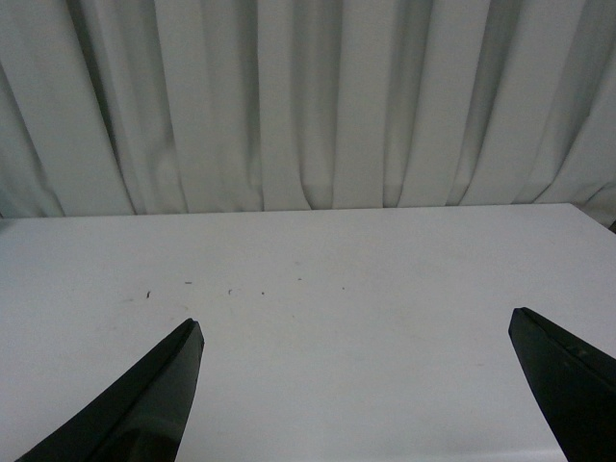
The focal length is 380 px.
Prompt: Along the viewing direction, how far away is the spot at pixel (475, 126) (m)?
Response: About 0.612 m.

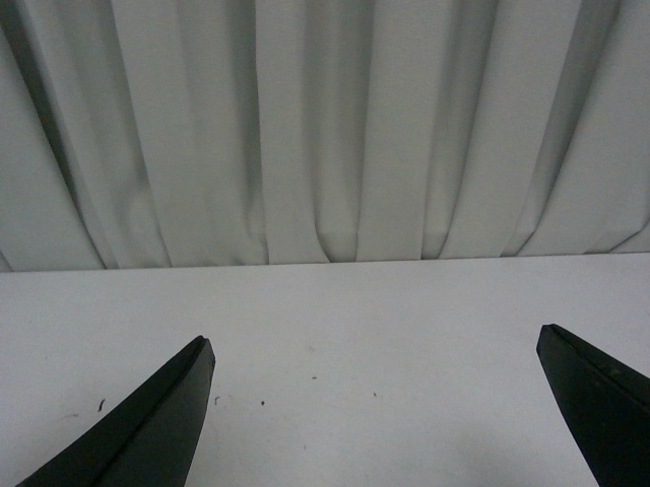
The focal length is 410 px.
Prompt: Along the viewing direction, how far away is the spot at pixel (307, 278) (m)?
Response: About 0.551 m.

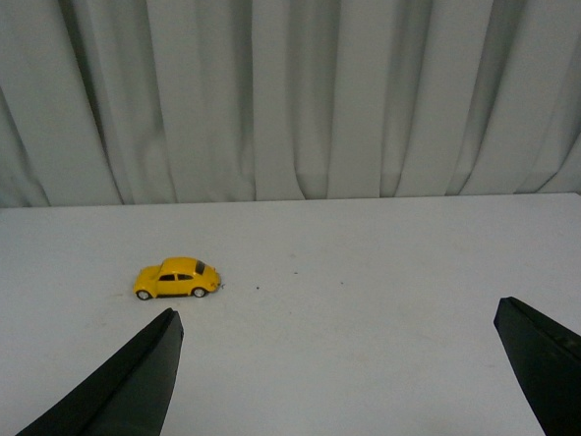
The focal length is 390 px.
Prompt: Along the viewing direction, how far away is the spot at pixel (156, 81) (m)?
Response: About 0.578 m.

